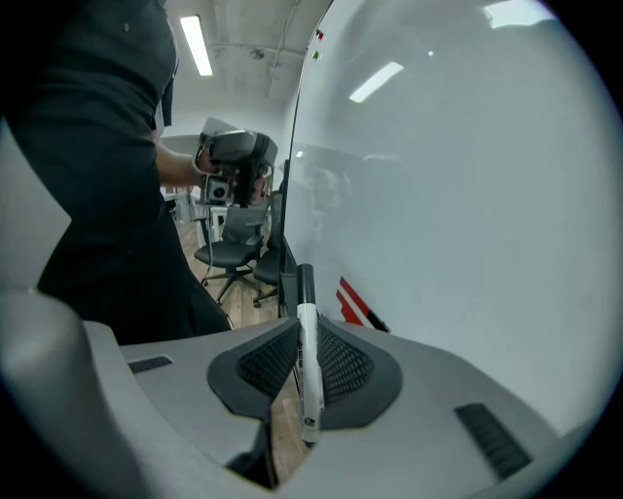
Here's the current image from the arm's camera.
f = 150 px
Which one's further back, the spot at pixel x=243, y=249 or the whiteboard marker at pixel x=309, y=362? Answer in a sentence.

Given the spot at pixel x=243, y=249 and the whiteboard marker at pixel x=309, y=362, the farther one from the lens is the spot at pixel x=243, y=249.

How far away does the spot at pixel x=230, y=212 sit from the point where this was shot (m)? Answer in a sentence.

The depth of the spot at pixel x=230, y=212 is 1.40 metres.

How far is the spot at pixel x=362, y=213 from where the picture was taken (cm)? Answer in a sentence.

The spot at pixel x=362, y=213 sits 15 centimetres from the camera.

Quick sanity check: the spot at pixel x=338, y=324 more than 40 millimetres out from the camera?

Yes.

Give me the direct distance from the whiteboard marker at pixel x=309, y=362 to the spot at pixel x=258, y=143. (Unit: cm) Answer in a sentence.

distance from the whiteboard marker at pixel x=309, y=362 to the spot at pixel x=258, y=143 is roughly 21 centimetres

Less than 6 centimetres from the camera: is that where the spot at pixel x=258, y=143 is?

No.

